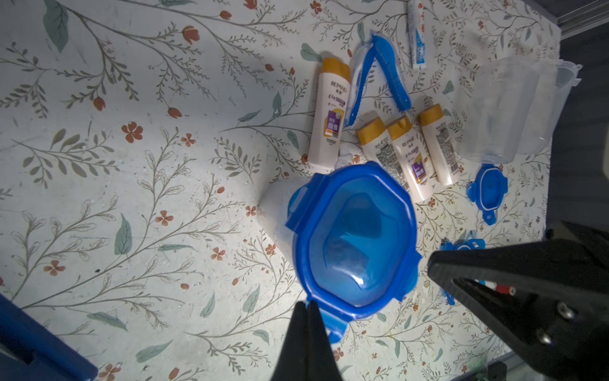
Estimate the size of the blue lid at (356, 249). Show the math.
Actual size ≈ 7.9 cm
Opposite edges: (338, 169), (371, 314)
Apparent size = √((371 - 338)² + (314 - 169)²) = 149 px
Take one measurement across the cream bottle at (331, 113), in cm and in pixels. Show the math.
Actual size ≈ 3.5 cm
Opposite edges: (315, 111), (344, 115)
Apparent size = √((344 - 315)² + (115 - 111)²) = 29 px
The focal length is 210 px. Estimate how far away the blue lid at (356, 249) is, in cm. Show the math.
Distance = focal length · actual size / apparent size = 210 · 7.9 / 149 = 11.1 cm
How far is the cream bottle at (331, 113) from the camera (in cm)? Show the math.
Distance = focal length · actual size / apparent size = 210 · 3.5 / 29 = 25.3 cm
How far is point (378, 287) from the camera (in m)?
0.124
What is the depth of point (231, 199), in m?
0.231
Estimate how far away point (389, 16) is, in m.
0.303
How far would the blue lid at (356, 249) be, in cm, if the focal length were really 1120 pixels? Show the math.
Distance = focal length · actual size / apparent size = 1120 · 7.9 / 149 = 59.4 cm
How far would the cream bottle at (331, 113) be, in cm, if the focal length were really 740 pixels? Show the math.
Distance = focal length · actual size / apparent size = 740 · 3.5 / 29 = 89.3 cm
